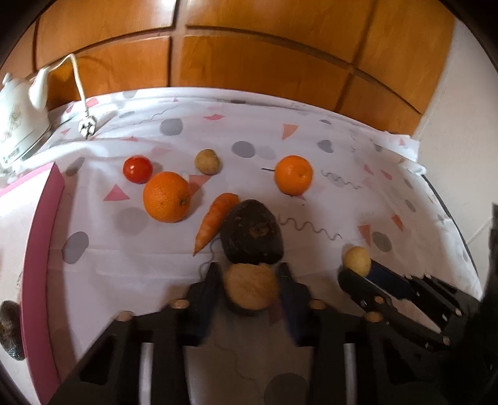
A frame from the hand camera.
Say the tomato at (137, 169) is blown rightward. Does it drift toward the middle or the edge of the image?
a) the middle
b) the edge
a
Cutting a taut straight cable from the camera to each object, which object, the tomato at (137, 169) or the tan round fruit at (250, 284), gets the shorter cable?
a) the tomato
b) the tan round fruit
b
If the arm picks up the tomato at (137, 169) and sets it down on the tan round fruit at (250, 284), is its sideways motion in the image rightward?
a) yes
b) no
a
